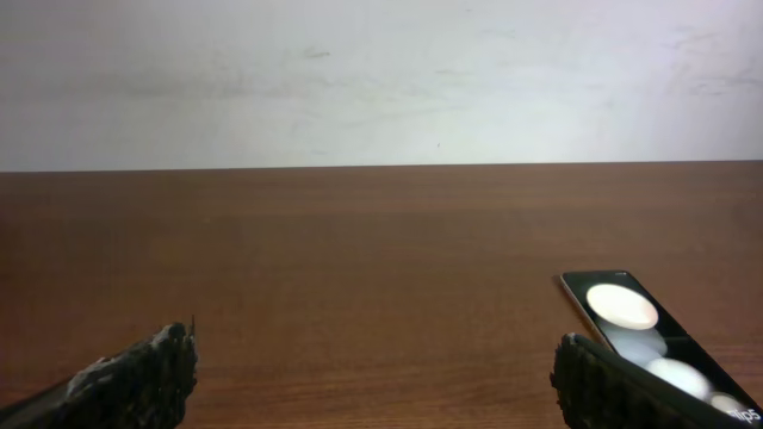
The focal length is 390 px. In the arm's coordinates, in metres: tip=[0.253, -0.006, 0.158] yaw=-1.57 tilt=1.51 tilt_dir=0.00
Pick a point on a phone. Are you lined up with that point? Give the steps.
Phone: pixel (637, 328)
Going straight down, the gripper lands: below the picture
Offset right in the picture: about 0.215 m
Offset up in the picture: about 0.168 m
Picture right, in the arm's axes = (cos(yaw), sin(yaw)) = (cos(-1.57), sin(-1.57)) = (0.001, -1.000)
Picture up, in the arm's axes = (-sin(yaw), cos(yaw)) = (1.000, 0.001)
Move = offset right * picture right + offset up * picture up = 0.215 * (0.001, -1.000) + 0.168 * (1.000, 0.001) = (0.168, -0.215) m
Goal = tip + move = (0.253, -0.006) + (0.168, -0.215) = (0.421, -0.221) m
Length of the move = sqrt(0.168^2 + (-0.215)^2) = 0.273 m
Lined up (within 0.02 m)? 0.273 >= 0.02, so no
